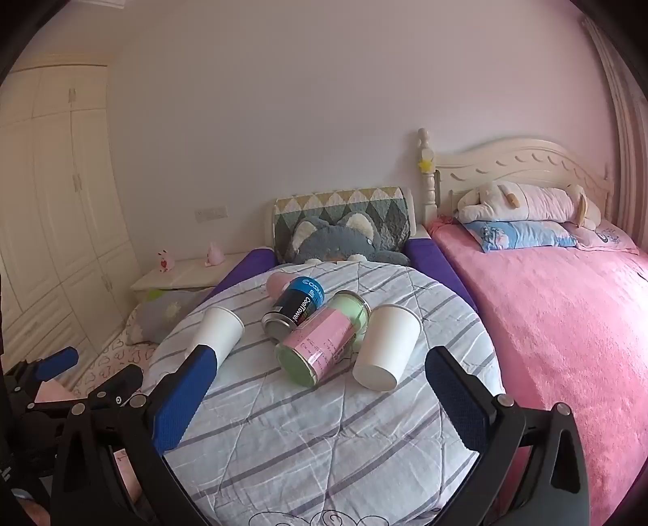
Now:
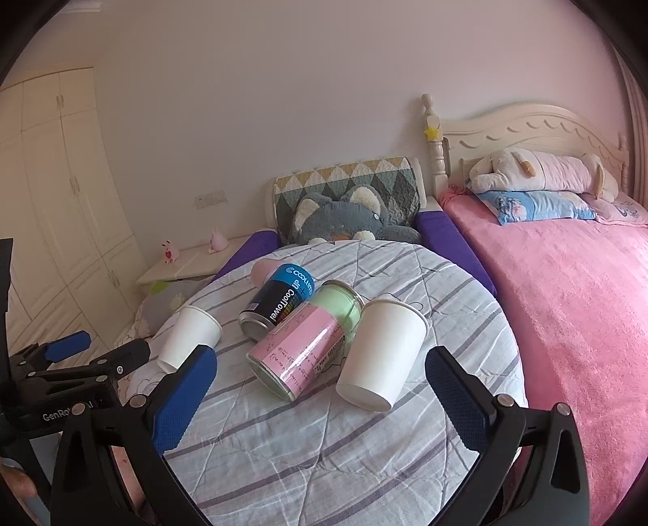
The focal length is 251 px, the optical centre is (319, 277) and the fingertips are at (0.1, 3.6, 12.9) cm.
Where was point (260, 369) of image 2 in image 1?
[291, 356]
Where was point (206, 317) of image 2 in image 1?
[232, 316]
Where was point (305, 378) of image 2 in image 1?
[327, 364]
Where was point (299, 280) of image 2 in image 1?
[314, 290]
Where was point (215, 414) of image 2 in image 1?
[242, 400]
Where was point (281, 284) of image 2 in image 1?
[299, 292]
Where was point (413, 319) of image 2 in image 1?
[411, 321]
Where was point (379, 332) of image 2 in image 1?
[386, 328]
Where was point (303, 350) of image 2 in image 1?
[325, 341]
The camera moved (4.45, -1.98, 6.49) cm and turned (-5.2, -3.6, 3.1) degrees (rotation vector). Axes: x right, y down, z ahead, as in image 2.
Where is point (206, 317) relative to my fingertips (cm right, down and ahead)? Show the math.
Match in image 1: (232, 316)
Lens distortion: too large to triangulate
Depth by eye ≈ 30.4 cm
Right of the camera ≈ -14.9 cm
Down from the camera ≈ 5.2 cm
From the fingertips = (right, down, depth) - fingertips = (-14.9, 5.2, 30.4) - (0.1, 3.6, 12.9) = (-15.0, 1.6, 17.5) cm
Between the fingers? no
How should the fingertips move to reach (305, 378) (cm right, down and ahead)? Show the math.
Match in image 1: (327, 364)
Lens distortion: small
Corrected for the turn = (327, 364) rotated by (5.2, 3.6, -3.1) degrees = (346, 339)
Shift in x = 346 - 305 = 41 px
Pixels from centre = 346 - 319 = 27 px
Depth = (focal length · move right - pixels from centre · move ahead) / shift = (251 · 4.45 - 27 · 6.49) / 41 = (1116.95 - 175.23) / 41 = 941.72 / 41 = 23.0 cm
Right of the camera ≈ -1.3 cm
Down from the camera ≈ 9.8 cm
From the fingertips = (right, down, depth) - fingertips = (-1.3, 9.8, 23.0) - (0.1, 3.6, 12.9) = (-1.4, 6.2, 10.1) cm
Between the fingers? no
